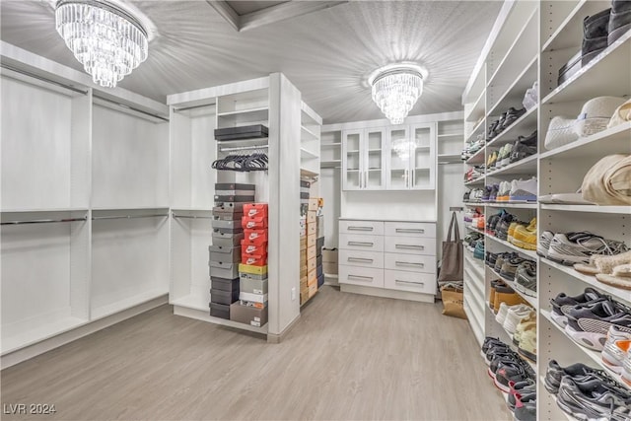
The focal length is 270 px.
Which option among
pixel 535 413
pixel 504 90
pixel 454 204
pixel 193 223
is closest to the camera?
pixel 535 413

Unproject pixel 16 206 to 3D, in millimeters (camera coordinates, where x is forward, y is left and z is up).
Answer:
(2254, 2508, 33)

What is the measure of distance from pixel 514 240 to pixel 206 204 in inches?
115

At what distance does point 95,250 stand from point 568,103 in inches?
155

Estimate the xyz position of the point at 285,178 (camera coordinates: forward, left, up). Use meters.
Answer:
(2.52, 0.28, 0.30)

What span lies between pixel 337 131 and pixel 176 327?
11.0ft

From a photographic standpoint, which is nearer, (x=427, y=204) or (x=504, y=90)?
(x=504, y=90)

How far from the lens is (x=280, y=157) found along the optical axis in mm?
2439

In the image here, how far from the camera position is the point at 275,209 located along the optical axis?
2.45m

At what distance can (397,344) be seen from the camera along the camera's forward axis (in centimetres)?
240

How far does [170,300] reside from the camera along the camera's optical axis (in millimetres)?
2979

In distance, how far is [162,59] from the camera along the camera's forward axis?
2.26 m

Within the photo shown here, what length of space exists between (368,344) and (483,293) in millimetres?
1075

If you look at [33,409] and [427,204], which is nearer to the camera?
[33,409]

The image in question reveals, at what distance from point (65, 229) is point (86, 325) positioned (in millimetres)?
944

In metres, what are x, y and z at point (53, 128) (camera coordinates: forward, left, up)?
(2.49, 2.42, 0.76)

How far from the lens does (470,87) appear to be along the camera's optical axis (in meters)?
2.50

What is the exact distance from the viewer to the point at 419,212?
12.8 ft

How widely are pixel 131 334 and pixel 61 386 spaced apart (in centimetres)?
74

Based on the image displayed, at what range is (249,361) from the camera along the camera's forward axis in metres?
2.15

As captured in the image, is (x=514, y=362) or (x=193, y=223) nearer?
(x=514, y=362)

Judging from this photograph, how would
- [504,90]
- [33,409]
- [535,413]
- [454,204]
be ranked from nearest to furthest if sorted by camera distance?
[535,413] → [33,409] → [504,90] → [454,204]

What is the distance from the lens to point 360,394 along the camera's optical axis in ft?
5.81
